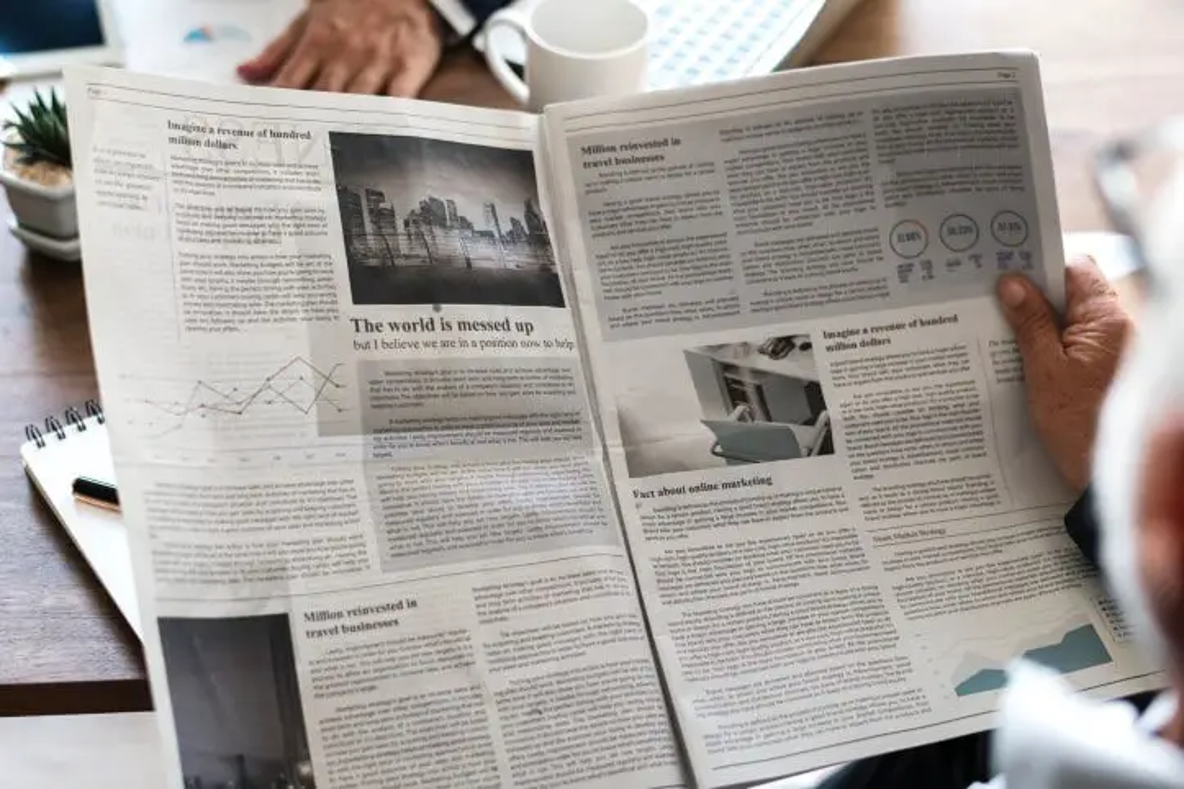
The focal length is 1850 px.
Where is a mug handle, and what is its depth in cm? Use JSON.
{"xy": [500, 59], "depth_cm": 126.0}
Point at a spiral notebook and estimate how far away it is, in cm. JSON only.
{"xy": [79, 518], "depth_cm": 103.1}
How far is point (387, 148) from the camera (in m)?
1.094
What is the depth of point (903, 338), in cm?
111.9
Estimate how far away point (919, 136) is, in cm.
115.0
